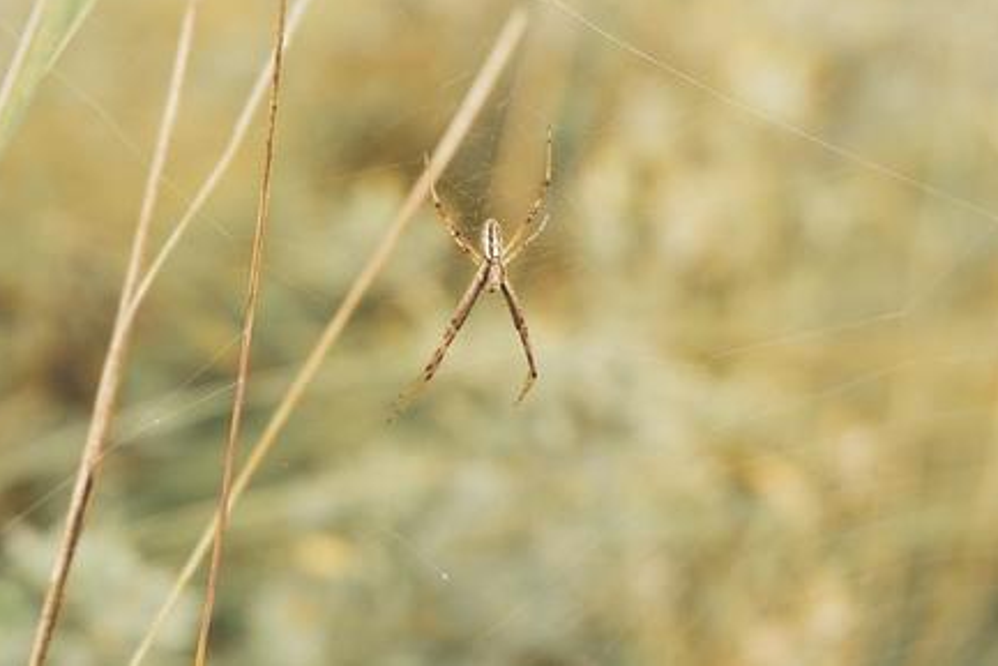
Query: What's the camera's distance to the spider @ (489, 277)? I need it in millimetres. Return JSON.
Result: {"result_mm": 286}
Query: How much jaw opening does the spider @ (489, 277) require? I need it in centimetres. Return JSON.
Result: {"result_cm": 1.7}
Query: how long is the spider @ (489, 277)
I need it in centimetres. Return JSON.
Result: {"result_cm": 4.6}
